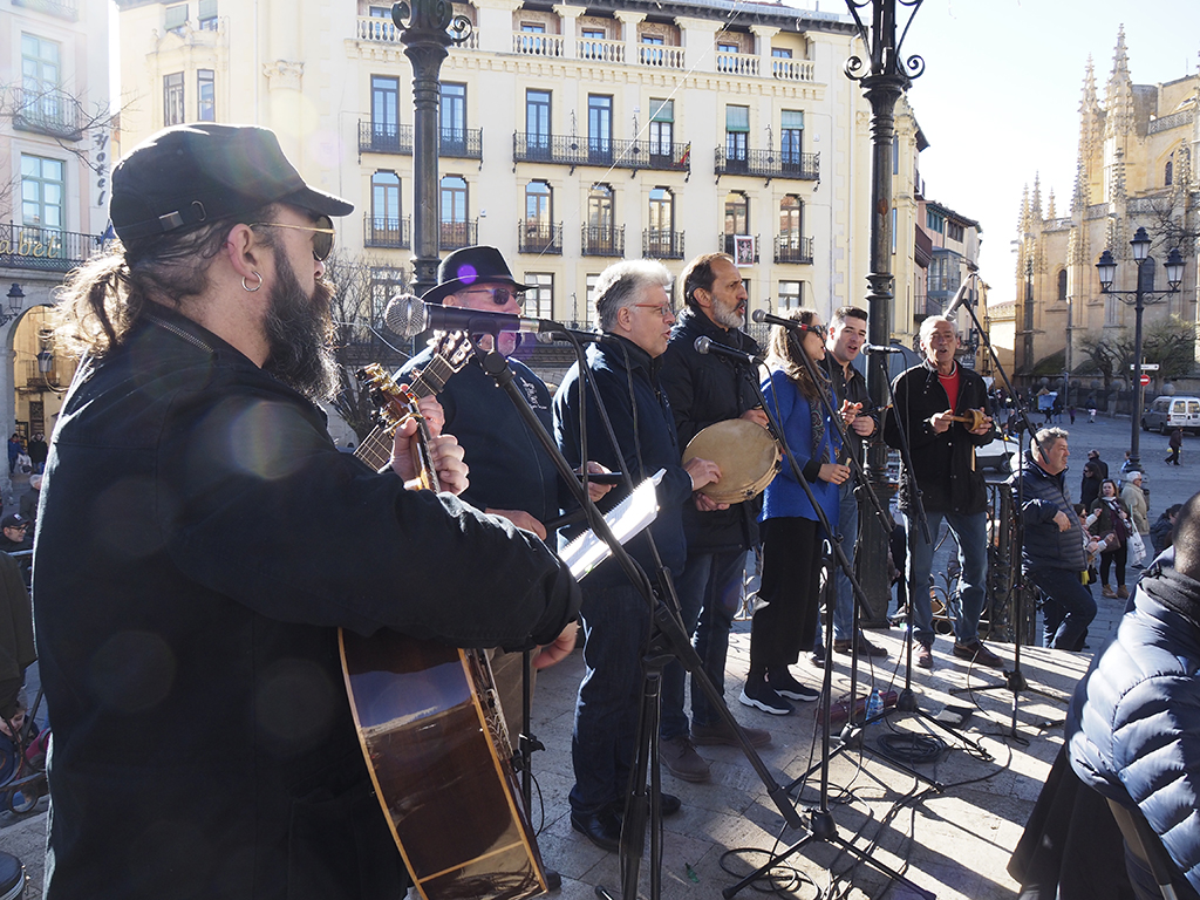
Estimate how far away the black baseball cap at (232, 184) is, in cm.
113.0
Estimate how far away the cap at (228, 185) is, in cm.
113.0
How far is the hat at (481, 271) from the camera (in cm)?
250.0
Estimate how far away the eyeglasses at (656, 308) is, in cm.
288.0
